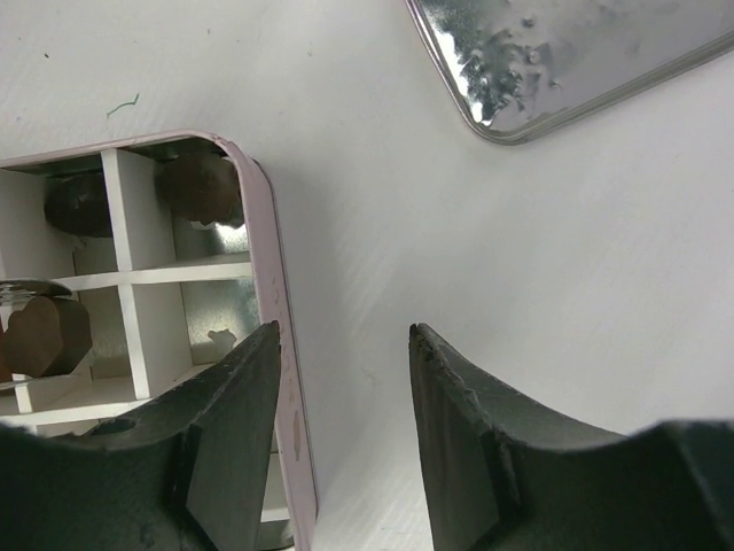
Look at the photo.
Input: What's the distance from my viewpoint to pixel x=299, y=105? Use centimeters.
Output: about 21.3cm
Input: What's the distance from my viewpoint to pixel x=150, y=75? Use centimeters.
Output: about 21.0cm
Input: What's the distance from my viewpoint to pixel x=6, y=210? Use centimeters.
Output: about 17.0cm
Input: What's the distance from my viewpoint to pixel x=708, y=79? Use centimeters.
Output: about 21.8cm
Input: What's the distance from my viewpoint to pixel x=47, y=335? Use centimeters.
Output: about 15.3cm
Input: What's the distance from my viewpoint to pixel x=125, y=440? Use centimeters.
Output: about 6.0cm
